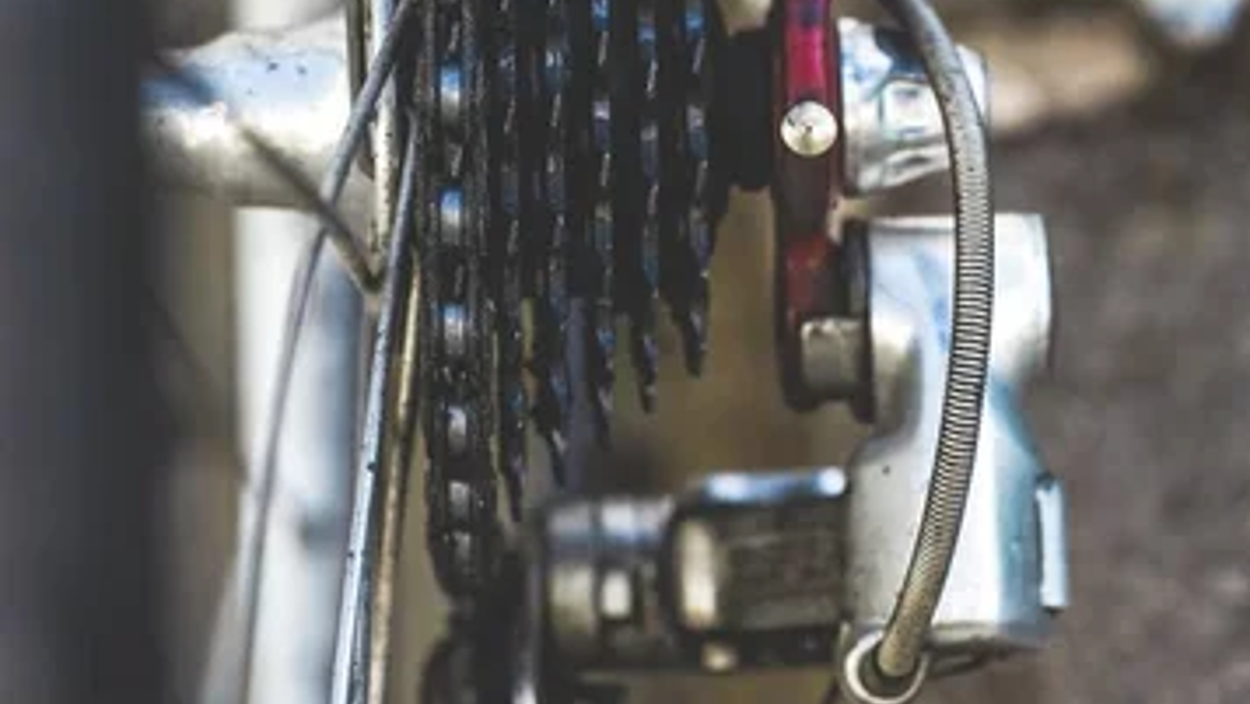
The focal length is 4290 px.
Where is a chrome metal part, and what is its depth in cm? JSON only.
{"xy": [908, 443], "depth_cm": 50.0}
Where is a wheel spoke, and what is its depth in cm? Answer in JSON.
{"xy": [257, 513], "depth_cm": 52.1}
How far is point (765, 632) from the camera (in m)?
0.55
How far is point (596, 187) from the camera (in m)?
0.47
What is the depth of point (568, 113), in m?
0.47
